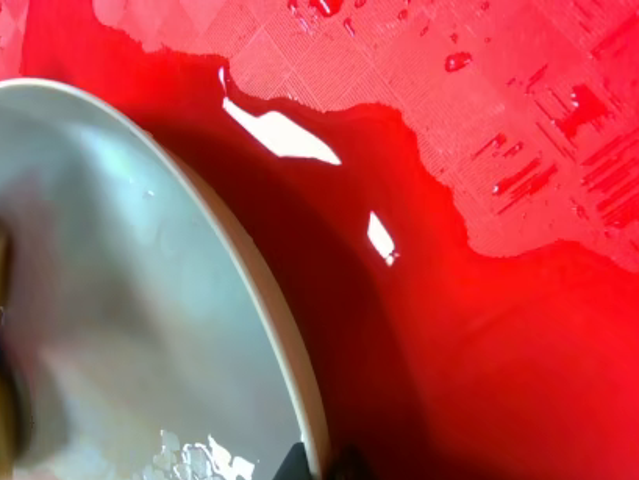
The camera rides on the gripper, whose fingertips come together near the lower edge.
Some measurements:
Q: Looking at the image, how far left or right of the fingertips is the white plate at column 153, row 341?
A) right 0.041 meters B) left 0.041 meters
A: B
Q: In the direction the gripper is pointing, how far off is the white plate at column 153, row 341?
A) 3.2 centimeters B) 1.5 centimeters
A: A
